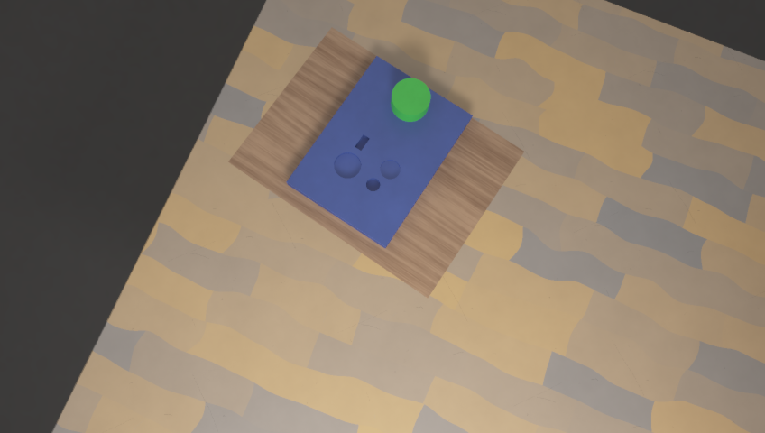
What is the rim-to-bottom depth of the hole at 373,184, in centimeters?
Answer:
0.9
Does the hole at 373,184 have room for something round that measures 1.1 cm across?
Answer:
Yes
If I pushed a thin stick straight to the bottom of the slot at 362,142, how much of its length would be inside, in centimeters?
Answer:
0.9
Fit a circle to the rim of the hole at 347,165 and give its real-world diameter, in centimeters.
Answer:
3.6
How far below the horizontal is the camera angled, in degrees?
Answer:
79
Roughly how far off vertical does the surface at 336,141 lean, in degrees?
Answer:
90
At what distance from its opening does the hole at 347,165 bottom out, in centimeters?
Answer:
0.6
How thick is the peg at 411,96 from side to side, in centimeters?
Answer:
5.3
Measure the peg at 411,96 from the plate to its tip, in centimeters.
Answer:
2.5
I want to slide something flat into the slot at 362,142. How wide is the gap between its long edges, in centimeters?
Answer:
1.0
